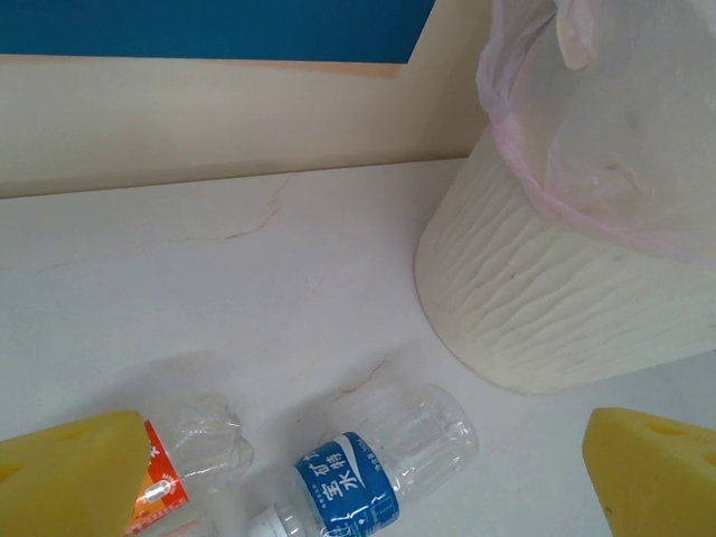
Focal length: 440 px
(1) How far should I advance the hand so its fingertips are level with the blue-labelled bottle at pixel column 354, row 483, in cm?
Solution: Roughly 12.2 cm.
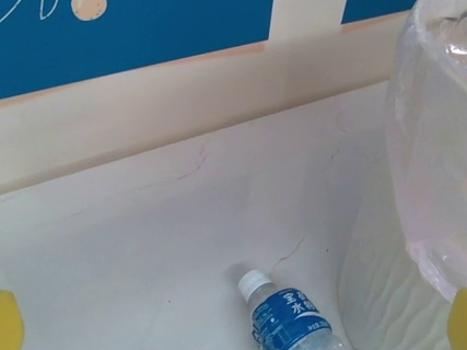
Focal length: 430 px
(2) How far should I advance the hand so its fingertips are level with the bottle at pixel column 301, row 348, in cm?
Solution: Roughly 17.8 cm.
